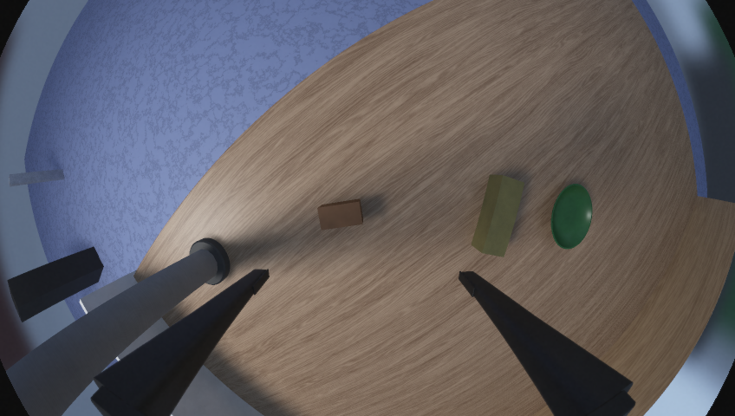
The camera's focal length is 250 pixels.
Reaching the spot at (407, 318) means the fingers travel 7.7 centimeters to the right, 22.2 centimeters down and 27.1 centimeters forward.
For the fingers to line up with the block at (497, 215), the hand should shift 20.2 centimeters to the right.
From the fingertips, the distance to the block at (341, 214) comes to 24.5 centimeters.
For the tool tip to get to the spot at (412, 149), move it 7.3 centimeters to the right, 7.4 centimeters up and 28.0 centimeters forward.
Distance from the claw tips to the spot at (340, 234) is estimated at 28.7 centimeters.
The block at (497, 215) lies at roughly 34.1 centimeters from the camera.
